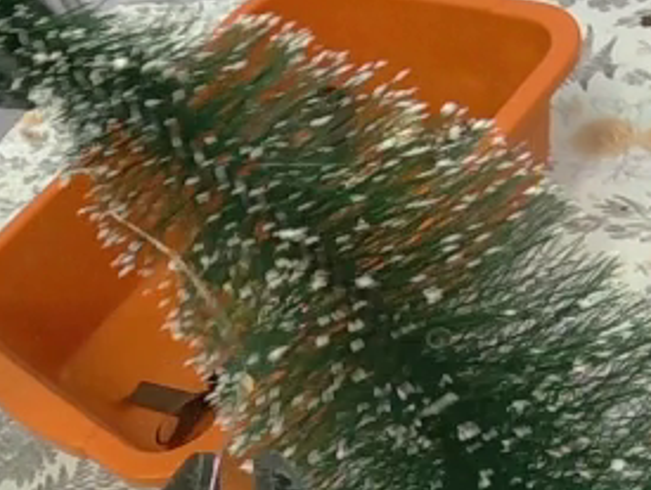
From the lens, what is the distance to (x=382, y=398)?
16.9cm

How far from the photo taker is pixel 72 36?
18.8cm

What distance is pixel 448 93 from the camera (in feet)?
2.21

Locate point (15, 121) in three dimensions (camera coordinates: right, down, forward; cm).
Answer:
(-33.8, -13.3, 100.4)

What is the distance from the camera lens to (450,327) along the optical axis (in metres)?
0.17

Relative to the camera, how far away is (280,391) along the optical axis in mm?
173

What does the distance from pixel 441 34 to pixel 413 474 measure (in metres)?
0.52

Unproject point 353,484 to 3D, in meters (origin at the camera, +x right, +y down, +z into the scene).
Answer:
(0.005, 0.045, 0.173)

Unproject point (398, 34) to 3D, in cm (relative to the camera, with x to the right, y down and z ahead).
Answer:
(4.9, -14.4, 67.2)

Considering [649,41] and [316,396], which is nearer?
[316,396]

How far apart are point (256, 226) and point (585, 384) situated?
0.213ft

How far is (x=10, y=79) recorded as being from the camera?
0.623ft

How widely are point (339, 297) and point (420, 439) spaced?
2.9cm

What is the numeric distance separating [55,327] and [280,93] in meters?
0.52

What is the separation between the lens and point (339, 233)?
0.550 ft

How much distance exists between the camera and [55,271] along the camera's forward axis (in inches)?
25.34

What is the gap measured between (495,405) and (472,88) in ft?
1.67

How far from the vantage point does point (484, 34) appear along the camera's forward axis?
619 millimetres

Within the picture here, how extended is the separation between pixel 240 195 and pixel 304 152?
0.01 meters

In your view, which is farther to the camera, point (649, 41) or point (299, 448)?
point (649, 41)
